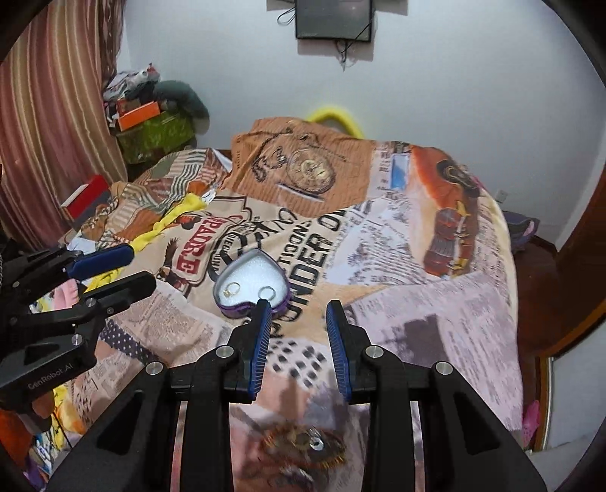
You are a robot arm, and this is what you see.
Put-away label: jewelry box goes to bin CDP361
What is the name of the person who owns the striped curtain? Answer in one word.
Unknown

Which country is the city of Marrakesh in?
Marrakesh is in Morocco.

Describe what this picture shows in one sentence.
Black gripper jaws with blue tips reach over a bed with a printed cover, where a small heart-shaped box holding two rings sits.

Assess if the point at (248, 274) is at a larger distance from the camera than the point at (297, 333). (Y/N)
Y

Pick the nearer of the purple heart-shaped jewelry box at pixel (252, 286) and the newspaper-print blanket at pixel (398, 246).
purple heart-shaped jewelry box

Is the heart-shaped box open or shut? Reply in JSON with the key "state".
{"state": "open"}

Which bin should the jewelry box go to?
Bin CDP361

